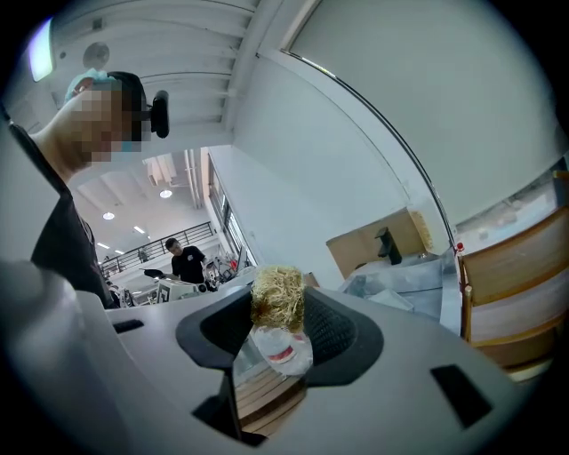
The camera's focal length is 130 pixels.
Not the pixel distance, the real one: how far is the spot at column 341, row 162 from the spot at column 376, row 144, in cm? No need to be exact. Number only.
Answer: 22
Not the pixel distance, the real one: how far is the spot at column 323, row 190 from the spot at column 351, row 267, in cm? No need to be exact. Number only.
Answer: 55
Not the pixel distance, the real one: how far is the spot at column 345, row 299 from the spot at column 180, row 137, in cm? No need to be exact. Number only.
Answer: 205
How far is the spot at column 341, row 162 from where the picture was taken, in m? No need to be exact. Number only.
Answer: 0.69
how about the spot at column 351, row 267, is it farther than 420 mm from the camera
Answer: Yep.
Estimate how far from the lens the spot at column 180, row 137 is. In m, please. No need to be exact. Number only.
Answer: 1.22
